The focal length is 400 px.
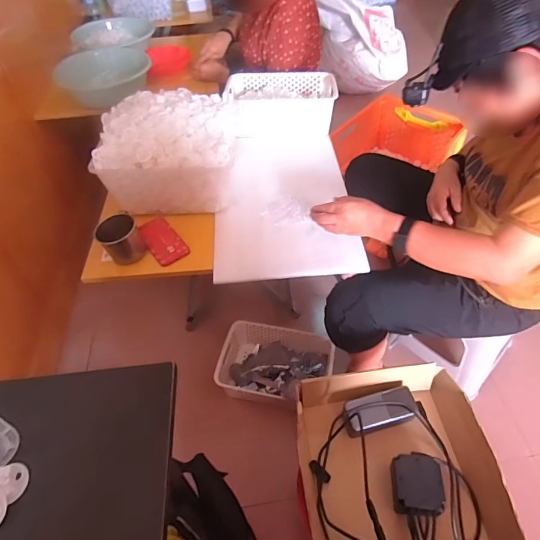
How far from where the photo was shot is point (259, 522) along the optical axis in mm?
1015

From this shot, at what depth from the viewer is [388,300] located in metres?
0.83

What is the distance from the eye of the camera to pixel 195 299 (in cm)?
125.9

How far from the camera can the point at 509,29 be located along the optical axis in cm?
59.8

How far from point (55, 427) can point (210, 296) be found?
0.84 meters

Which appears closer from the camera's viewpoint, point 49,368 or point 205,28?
point 49,368

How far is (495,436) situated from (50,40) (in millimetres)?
1954

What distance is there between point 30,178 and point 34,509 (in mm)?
1085

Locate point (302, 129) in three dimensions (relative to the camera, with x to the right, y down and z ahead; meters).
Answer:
(0.087, -0.374, 1.052)

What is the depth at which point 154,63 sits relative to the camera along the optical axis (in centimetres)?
146.0

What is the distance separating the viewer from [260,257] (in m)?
0.84

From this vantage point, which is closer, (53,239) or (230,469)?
(230,469)

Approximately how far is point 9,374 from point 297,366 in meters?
0.72

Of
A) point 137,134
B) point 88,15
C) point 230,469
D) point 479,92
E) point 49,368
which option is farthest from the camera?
point 88,15

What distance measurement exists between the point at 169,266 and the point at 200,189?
180 millimetres

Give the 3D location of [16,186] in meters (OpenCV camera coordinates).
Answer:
(-0.703, -0.235, 1.128)

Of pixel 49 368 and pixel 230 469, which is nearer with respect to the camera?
pixel 230 469

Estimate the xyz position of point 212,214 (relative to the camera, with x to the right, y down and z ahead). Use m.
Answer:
(-0.133, -0.129, 0.933)

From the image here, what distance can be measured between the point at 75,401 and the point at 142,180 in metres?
0.53

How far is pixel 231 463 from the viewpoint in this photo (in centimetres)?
104.7

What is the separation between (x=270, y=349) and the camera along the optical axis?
1202mm

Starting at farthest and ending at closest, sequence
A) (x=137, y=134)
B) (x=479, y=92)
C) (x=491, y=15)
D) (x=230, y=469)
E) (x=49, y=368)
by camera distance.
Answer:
(x=49, y=368), (x=230, y=469), (x=137, y=134), (x=479, y=92), (x=491, y=15)

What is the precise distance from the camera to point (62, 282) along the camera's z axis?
1273 mm
